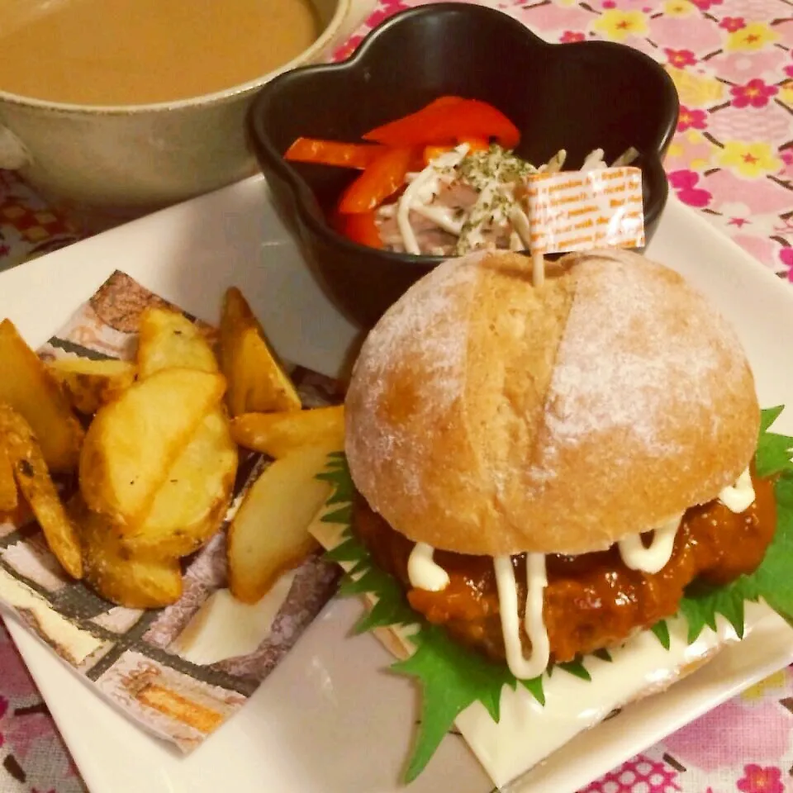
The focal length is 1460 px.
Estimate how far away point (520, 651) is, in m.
0.328
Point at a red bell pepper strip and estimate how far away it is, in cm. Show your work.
Location: (448, 125)
Opposite edges: (363, 135), (510, 122)
Size in the image = √((510 - 363)² + (135 - 122)²) = 148 px
Actual size ≈ 4.5 cm
Depth = focal length × actual size / size in the image = 1460 × 4.5 / 148 = 44.4 cm
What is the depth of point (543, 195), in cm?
32.1
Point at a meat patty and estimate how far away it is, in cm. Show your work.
Location: (581, 581)
Opposite edges: (409, 597), (762, 557)
Size in the image = √((762 - 409)² + (597 - 557)²) = 355 px
Actual size ≈ 8.1 cm
Depth = focal length × actual size / size in the image = 1460 × 8.1 / 355 = 33.3 cm
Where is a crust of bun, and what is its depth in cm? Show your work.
Location: (547, 405)
Opposite edges: (349, 425), (752, 382)
Size in the image = √((752 - 349)² + (425 - 382)²) = 405 px
Actual size ≈ 9.0 cm
Depth = focal length × actual size / size in the image = 1460 × 9.0 / 405 = 32.4 cm
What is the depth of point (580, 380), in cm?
31.7
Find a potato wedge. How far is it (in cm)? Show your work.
Location: (276, 521)
Opposite edges: (238, 599), (315, 445)
Size in the image = √((315 - 238)² + (599 - 445)²) = 172 px
Actual size ≈ 4.4 cm
Depth = focal length × actual size / size in the image = 1460 × 4.4 / 172 = 37.3 cm
